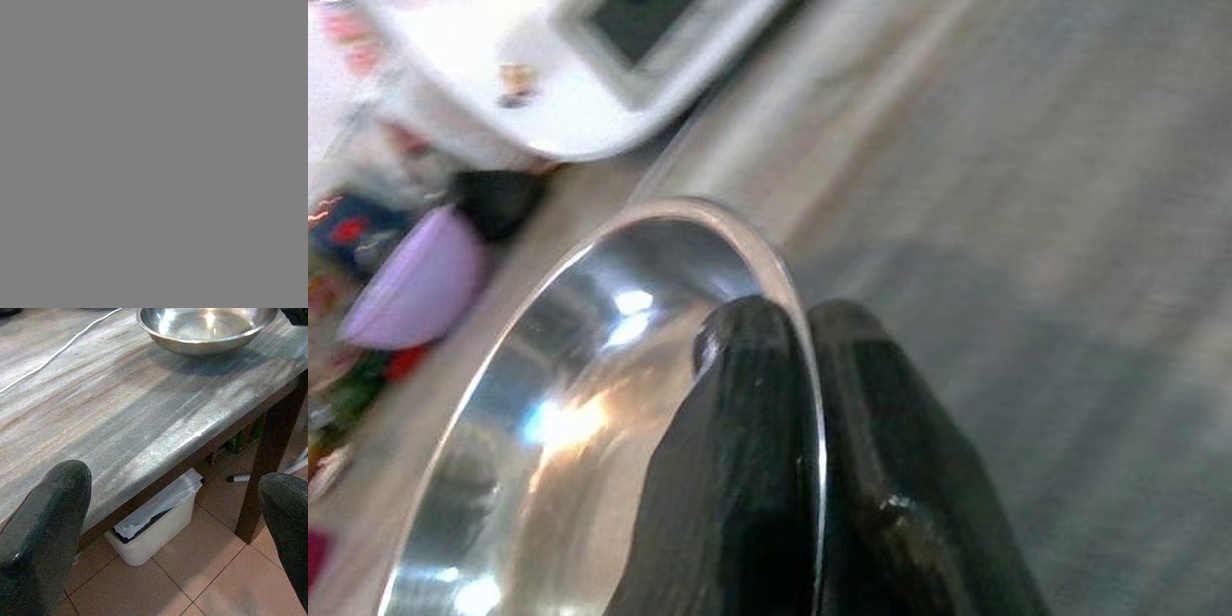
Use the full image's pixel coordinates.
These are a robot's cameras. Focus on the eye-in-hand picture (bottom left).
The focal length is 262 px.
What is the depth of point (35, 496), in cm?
7.0
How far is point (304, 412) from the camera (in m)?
0.510
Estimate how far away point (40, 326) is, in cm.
46.1
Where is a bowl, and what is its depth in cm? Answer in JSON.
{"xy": [206, 326], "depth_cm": 34.0}
